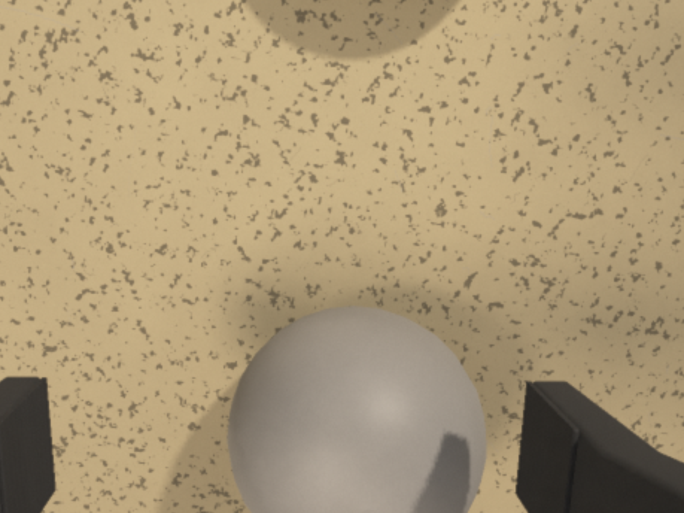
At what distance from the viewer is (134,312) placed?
18.3 cm

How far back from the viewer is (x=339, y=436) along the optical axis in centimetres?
12.9

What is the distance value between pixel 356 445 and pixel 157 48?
0.116 metres

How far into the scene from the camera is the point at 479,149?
0.179m

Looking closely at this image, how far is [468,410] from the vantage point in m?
0.144

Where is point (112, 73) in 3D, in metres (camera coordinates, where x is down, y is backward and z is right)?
(-0.050, -0.165, -0.063)

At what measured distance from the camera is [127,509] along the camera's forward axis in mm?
200

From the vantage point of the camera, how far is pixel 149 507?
201 millimetres

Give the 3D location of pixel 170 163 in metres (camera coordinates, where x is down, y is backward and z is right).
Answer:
(-0.027, -0.173, -0.049)

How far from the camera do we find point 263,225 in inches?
7.06

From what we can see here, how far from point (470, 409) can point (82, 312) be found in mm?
117

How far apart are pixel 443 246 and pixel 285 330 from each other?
58 millimetres

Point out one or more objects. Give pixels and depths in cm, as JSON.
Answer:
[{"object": "ball", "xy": [356, 439], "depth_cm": 12.9}]

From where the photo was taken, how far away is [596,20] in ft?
0.565
